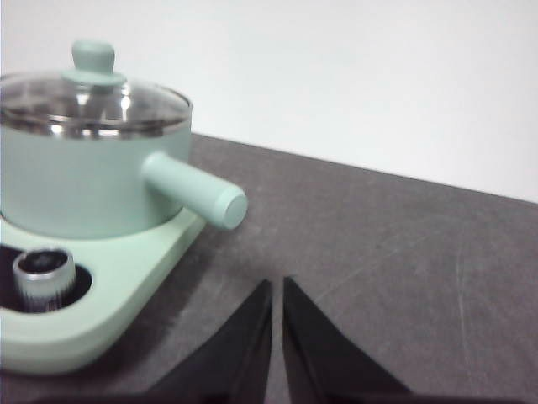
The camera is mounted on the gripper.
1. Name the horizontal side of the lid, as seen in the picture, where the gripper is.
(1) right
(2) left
1
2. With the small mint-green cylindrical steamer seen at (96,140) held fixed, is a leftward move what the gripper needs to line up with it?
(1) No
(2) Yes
2
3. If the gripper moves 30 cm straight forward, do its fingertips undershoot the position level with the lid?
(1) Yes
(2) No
2
